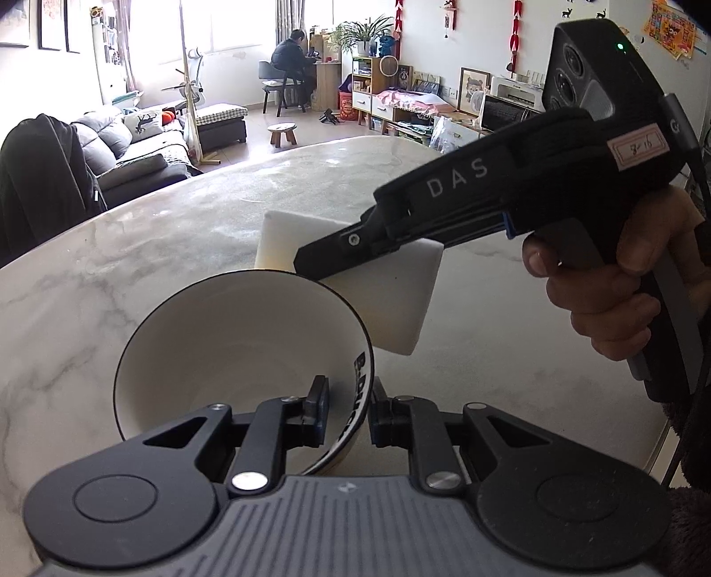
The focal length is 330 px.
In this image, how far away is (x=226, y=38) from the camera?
320.0cm

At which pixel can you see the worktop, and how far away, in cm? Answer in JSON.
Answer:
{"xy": [133, 249], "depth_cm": 30.5}

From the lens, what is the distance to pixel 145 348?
0.432 ft

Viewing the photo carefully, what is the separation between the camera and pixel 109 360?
0.663 feet

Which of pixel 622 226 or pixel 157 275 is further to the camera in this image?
pixel 157 275

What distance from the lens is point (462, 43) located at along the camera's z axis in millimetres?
1906

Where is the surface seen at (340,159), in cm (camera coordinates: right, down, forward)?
(-1.0, -21.8, 45.7)

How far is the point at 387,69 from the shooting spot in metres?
2.624

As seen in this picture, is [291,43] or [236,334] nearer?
[236,334]

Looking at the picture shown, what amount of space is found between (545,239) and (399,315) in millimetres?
76

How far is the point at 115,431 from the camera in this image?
0.162 meters

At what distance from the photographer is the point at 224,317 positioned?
0.509 feet

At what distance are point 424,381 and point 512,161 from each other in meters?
0.141

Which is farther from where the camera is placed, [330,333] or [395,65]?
[395,65]

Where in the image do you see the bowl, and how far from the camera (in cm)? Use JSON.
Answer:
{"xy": [236, 355], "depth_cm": 15.7}

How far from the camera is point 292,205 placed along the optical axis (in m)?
0.356

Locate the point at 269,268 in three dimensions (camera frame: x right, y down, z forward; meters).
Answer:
(-0.039, -0.019, 0.163)

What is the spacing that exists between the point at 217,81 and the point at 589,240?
4784 mm

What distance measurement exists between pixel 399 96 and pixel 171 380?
122.35 inches

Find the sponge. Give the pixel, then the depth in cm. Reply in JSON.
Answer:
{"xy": [391, 298], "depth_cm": 15.3}
